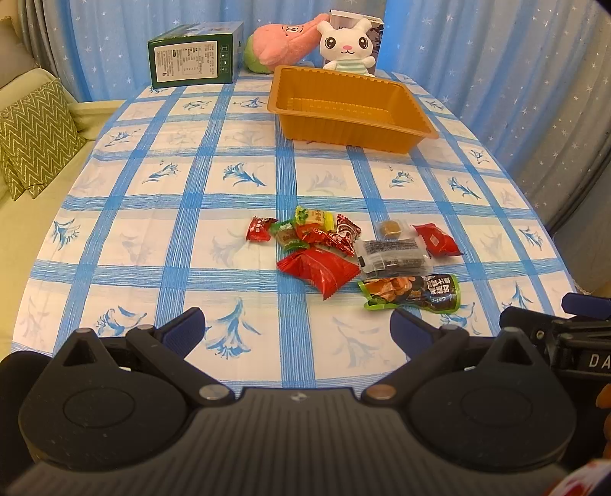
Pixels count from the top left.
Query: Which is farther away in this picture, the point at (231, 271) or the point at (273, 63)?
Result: point at (273, 63)
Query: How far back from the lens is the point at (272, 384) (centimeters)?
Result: 22
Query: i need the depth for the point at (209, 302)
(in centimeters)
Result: 26
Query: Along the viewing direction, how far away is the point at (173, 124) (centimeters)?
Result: 45
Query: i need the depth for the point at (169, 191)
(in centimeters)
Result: 35
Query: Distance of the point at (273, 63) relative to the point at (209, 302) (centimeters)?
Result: 58
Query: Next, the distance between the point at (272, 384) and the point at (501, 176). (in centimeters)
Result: 57
